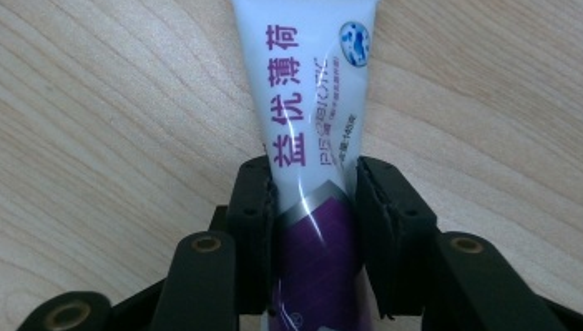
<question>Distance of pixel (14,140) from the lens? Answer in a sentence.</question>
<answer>The camera is 11 cm from pixel (14,140).</answer>
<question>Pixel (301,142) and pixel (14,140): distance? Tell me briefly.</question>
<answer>Roughly 10 cm in a straight line.</answer>
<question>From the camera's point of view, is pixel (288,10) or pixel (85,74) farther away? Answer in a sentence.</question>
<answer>It would be pixel (85,74).</answer>
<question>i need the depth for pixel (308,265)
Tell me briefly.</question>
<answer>Looks like 8 cm.</answer>
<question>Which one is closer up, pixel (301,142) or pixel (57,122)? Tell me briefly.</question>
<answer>Pixel (301,142).</answer>
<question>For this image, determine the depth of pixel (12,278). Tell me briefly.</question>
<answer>Maybe 11 cm.</answer>
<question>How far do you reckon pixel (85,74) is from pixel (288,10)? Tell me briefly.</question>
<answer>~7 cm</answer>
